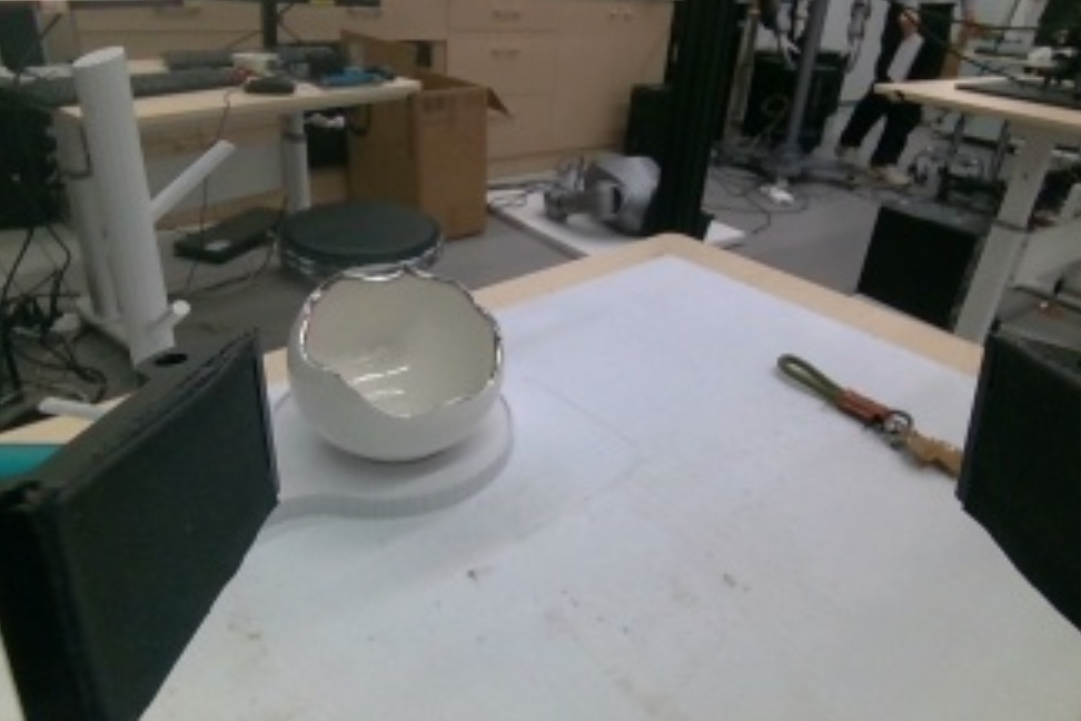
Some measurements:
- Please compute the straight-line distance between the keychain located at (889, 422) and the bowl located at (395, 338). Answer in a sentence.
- The distance from the keychain located at (889, 422) to the bowl located at (395, 338) is 37.5 cm.
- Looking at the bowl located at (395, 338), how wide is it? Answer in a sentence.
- The bowl located at (395, 338) measures 13.0 cm across.
